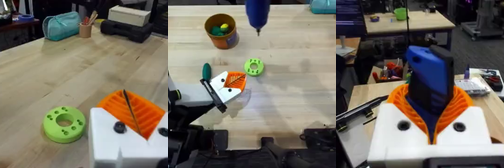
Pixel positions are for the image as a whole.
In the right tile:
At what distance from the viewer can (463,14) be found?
474.9cm

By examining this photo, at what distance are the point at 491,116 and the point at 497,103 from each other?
0.347ft

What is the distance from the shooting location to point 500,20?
4062mm

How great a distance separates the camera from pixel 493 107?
830mm

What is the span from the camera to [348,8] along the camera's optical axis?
138.9 cm

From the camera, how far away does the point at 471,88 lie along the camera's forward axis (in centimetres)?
94.3

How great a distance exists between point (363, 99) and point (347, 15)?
2.911ft

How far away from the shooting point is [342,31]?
148.7 centimetres

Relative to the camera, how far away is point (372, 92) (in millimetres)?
943

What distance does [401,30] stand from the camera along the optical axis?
7.331 feet

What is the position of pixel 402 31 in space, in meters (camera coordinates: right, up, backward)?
(-0.223, 0.697, -2.241)

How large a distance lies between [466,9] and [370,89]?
4555 mm

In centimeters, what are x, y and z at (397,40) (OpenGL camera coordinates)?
(-41.2, 81.7, -319.3)

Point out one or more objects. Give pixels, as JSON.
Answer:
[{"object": "blue screwdriver", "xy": [429, 77]}]
